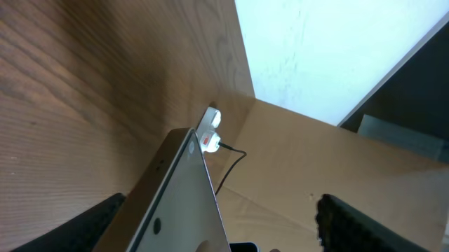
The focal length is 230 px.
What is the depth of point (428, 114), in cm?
71.7
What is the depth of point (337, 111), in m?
0.788
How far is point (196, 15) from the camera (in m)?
0.390
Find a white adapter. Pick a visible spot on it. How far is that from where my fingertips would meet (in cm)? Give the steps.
Where the fingertips would meet: pixel (223, 206), depth ≈ 9.5 cm
White adapter: pixel (209, 138), depth ≈ 54.5 cm
Ahead = object depth − fingertip depth = 54.5 − 9.5 = 45.0 cm
Right of the fingertips ≈ -3.9 cm
Down from the fingertips ≈ -0.3 cm
Distance = √(ahead² + right² + down²) = √(45.0² + (-3.9)² + (-0.3)²) = 45.2 cm
